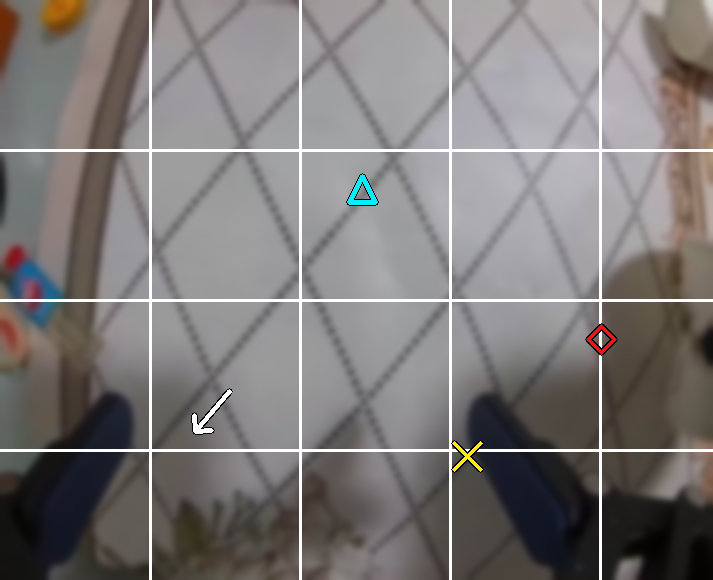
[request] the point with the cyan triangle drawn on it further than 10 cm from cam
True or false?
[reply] True.
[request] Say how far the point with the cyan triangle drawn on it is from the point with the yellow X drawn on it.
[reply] Approx. 13.2 cm.
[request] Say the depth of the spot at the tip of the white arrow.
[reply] Approx. 17.4 cm.
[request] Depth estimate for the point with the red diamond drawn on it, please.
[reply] Approx. 18.3 cm.
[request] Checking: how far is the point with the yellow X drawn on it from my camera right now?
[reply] Approx. 17.9 cm.
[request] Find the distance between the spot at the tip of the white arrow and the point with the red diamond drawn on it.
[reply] Approx. 20.2 cm.
